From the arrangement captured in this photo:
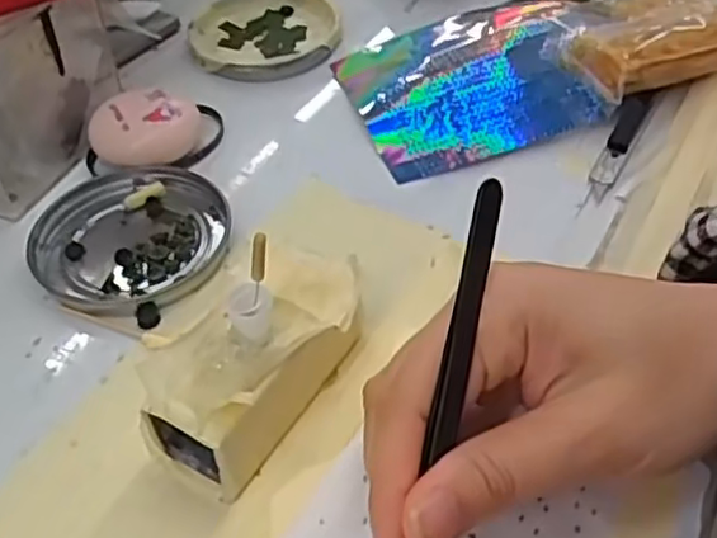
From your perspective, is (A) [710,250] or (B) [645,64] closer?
(A) [710,250]

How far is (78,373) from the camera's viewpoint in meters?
0.299

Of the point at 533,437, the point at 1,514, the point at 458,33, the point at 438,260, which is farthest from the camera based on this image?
the point at 458,33

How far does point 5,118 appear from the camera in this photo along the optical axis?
345 mm

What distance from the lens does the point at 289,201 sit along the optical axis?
0.357m

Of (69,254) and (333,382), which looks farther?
(69,254)

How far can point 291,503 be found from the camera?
0.257m

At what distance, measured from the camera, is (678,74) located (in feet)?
1.246

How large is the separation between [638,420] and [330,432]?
0.106 m

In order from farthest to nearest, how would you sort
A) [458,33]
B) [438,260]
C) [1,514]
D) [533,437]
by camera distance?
[458,33], [438,260], [1,514], [533,437]

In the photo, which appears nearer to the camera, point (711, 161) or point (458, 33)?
point (711, 161)

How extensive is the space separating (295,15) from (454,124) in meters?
0.139

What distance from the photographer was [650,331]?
21.4cm

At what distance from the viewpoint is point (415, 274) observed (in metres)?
0.322

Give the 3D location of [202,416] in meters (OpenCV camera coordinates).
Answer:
(-0.045, 0.043, 0.241)

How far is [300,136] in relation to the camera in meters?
0.388

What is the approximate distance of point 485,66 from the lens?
0.402 meters

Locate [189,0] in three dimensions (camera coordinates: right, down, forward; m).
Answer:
(-0.104, -0.166, 0.510)

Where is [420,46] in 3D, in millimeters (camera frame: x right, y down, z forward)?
(32, -115, 422)

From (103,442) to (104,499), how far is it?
0.022 m

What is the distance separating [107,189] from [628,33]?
0.809ft

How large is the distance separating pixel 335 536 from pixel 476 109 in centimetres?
21.6

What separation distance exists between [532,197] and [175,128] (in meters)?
0.160
